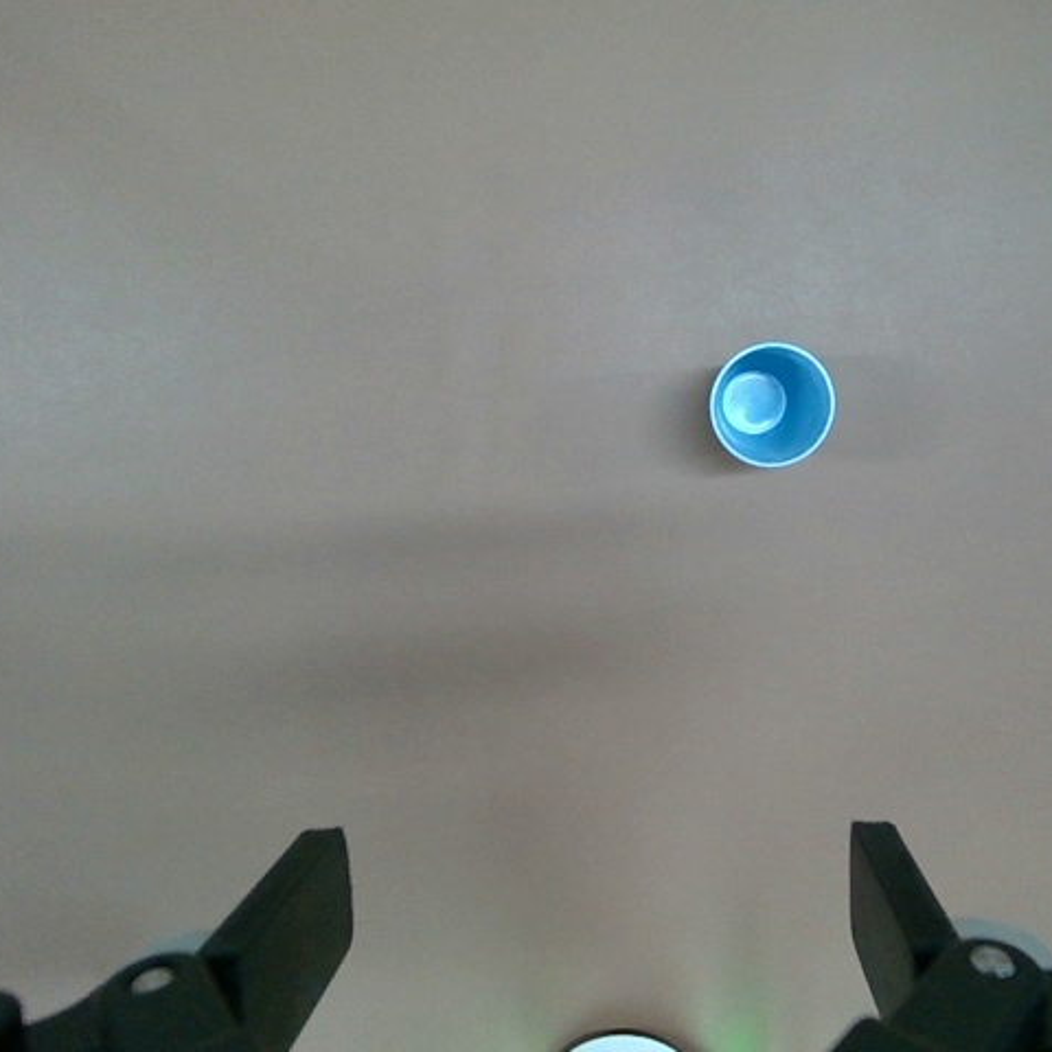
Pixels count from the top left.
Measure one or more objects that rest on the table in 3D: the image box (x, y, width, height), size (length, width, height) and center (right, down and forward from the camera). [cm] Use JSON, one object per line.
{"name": "blue cup", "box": [710, 344, 125, 125], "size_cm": [8.4, 7.9, 6.1], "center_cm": [17.3, -8.4, 58.7]}

